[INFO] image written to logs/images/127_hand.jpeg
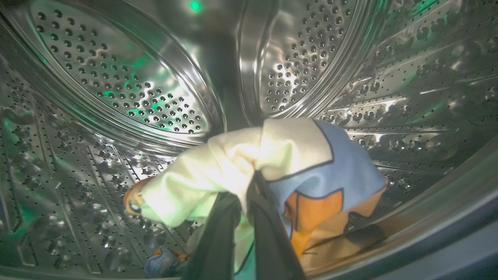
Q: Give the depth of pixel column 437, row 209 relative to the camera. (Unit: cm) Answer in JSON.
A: {"estimate_cm": 10.3}
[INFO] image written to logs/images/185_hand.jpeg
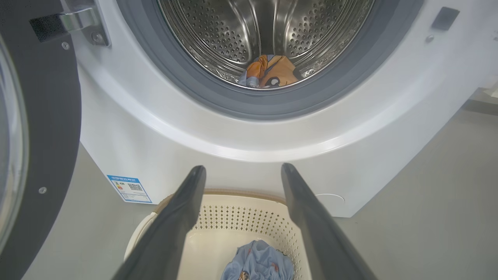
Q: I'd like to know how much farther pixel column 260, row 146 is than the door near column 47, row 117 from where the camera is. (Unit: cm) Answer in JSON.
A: {"estimate_cm": 16.5}
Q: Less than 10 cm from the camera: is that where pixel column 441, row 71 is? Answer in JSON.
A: {"estimate": false}
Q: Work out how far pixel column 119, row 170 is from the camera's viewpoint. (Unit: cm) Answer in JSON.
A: {"estimate_cm": 37.7}
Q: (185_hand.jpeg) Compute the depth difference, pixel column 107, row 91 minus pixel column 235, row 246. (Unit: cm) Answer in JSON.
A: {"estimate_cm": -17.6}
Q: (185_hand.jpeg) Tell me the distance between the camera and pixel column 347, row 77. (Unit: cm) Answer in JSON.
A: {"estimate_cm": 24.9}
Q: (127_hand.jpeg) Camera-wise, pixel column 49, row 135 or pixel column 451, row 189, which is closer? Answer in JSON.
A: {"estimate": "pixel column 451, row 189"}
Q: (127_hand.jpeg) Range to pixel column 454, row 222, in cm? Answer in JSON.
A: {"estimate_cm": 9.0}
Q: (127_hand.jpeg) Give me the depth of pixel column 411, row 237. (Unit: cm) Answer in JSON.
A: {"estimate_cm": 10.4}
